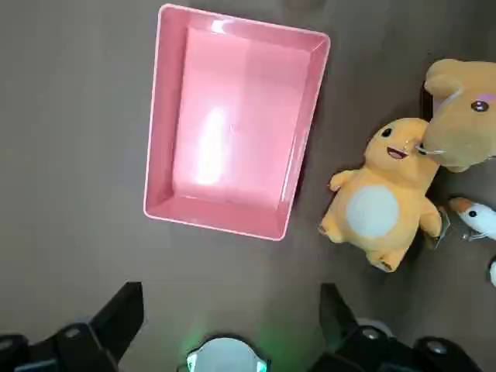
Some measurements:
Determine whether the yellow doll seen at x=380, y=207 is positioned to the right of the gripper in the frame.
Yep
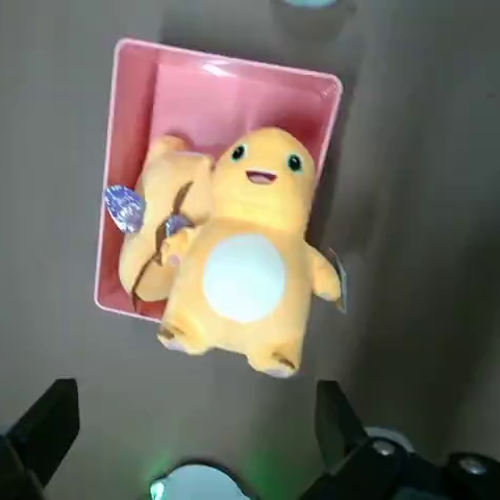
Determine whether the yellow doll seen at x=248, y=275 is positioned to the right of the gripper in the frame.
Yep
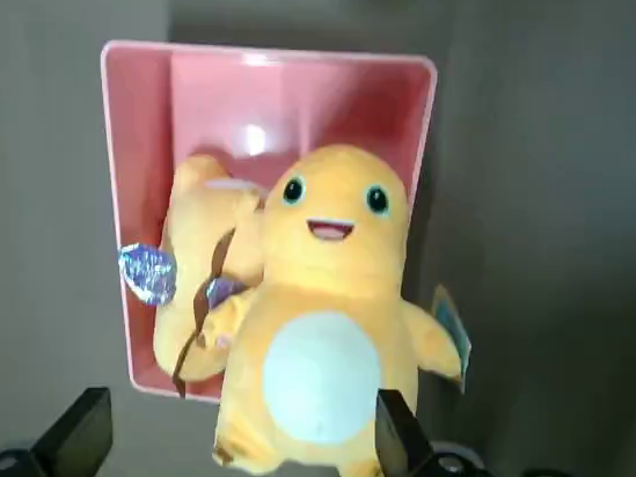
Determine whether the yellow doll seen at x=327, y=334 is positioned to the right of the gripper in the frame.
Yep
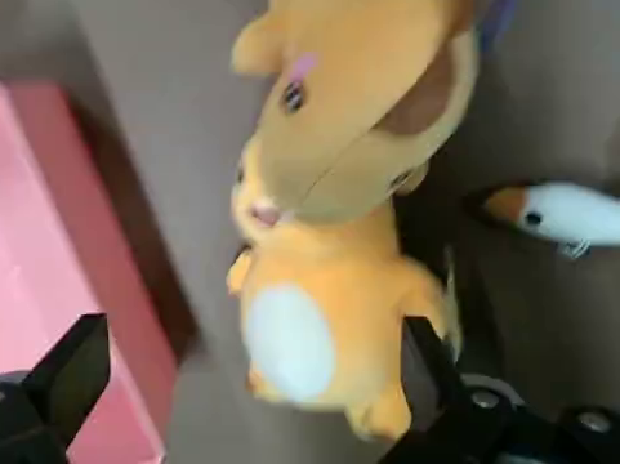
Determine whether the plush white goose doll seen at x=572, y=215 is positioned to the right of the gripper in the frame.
Yep
